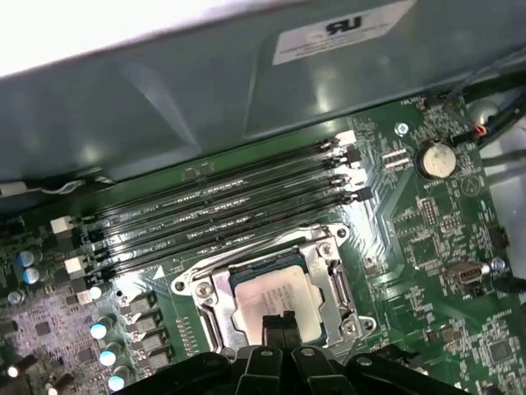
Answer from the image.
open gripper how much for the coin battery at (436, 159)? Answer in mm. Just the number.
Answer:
23
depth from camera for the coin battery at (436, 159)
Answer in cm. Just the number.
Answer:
18.4
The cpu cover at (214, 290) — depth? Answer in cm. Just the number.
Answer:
17.5
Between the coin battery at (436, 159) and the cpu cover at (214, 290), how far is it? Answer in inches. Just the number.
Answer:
5.7
